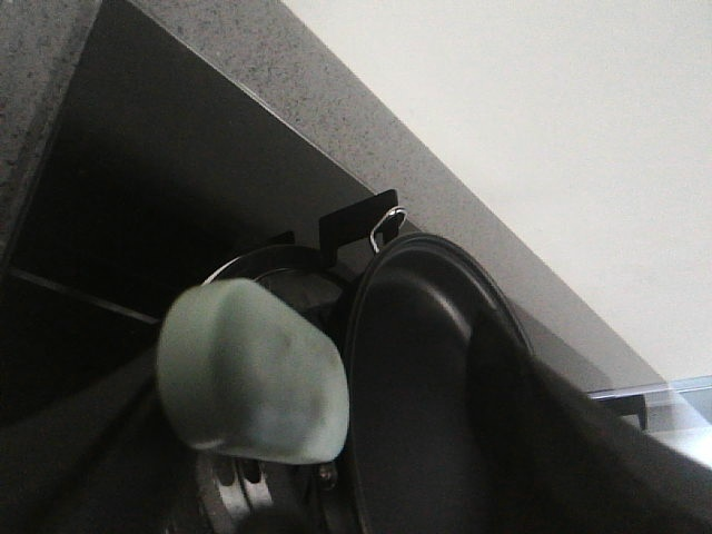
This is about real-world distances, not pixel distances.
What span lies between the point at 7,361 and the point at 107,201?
0.072 metres

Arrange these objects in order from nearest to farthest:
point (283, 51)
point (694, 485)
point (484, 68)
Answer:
point (694, 485) → point (283, 51) → point (484, 68)

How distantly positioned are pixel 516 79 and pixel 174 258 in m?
0.301

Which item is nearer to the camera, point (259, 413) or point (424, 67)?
point (259, 413)

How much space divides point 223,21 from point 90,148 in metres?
0.135

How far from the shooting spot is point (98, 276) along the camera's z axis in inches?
8.16

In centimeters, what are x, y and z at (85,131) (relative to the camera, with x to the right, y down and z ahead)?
(-11.0, -4.5, 22.2)

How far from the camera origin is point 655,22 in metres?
0.370

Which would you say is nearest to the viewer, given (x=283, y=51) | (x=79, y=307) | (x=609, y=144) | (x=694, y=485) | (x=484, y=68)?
(x=694, y=485)

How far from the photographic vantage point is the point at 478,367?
0.108 meters

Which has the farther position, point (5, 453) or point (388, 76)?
point (388, 76)

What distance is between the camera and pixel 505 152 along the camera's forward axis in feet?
1.630

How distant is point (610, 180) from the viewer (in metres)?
0.526

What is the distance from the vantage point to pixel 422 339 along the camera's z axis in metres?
0.260

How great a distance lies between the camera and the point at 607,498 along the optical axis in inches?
2.80

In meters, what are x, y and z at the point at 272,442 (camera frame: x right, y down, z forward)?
(-0.015, 0.036, 0.100)

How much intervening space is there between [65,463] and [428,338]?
0.211 metres

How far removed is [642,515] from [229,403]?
0.060 metres

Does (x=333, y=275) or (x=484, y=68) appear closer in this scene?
(x=333, y=275)

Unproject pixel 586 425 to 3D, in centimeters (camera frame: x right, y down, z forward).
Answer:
(3.3, 2.6, 7.9)

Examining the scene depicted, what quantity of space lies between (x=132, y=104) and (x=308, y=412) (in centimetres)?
18.9

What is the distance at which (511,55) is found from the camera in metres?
0.398

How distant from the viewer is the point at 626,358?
0.884 meters
